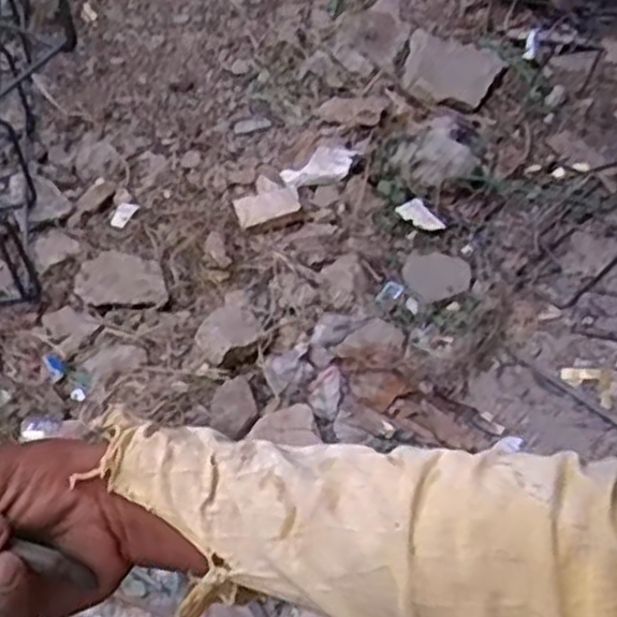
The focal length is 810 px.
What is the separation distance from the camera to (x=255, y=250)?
1249 millimetres

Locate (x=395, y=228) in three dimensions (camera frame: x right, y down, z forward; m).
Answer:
(0.138, -0.129, 1.311)

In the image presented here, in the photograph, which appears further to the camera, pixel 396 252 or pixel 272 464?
pixel 396 252

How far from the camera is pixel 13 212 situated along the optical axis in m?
1.265

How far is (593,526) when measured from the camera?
1.046 feet

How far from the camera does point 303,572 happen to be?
35.5 cm

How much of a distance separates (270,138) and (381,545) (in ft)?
3.685

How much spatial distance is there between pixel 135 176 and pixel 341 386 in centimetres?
51.7

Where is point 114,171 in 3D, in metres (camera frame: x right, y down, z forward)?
(-0.325, -0.230, 1.333)

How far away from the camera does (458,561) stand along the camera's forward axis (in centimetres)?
33.2

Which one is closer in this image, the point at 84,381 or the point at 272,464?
the point at 272,464

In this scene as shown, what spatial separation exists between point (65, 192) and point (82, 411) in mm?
414

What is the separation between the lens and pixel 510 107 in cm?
149.6

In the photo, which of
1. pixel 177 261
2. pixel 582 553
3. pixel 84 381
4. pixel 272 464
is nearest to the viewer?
pixel 582 553

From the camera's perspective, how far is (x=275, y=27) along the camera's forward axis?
156.0cm

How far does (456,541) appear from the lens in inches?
13.11

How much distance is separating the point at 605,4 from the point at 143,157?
100.6 cm

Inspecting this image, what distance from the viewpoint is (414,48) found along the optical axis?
4.976 feet

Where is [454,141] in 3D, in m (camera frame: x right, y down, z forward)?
(0.237, -0.274, 1.347)

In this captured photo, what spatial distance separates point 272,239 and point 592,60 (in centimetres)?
78.7

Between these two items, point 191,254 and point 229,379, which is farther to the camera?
point 191,254

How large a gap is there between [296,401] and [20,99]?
729 millimetres

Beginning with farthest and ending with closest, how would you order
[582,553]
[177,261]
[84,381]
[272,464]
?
[177,261]
[84,381]
[272,464]
[582,553]
